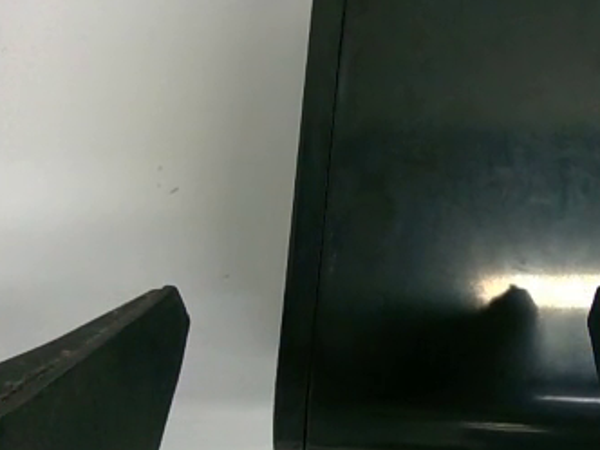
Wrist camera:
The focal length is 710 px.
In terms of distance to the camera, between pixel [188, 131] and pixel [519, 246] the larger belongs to pixel [188, 131].
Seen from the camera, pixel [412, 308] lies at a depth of 177 mm.
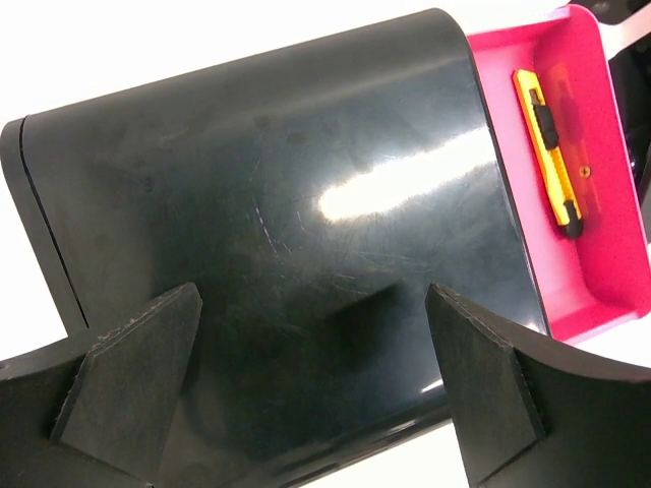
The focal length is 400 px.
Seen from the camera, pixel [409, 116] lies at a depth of 163 mm.
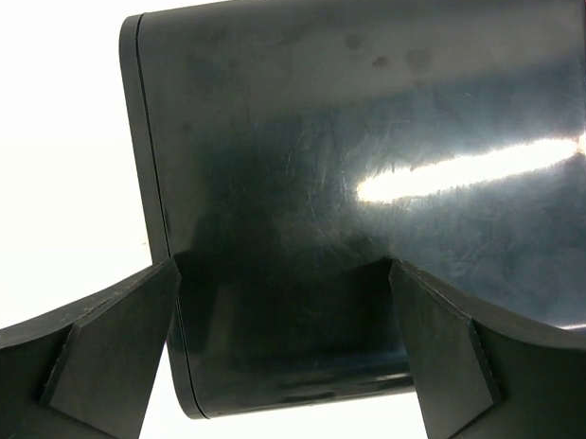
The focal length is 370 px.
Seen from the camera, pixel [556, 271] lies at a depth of 150 mm.
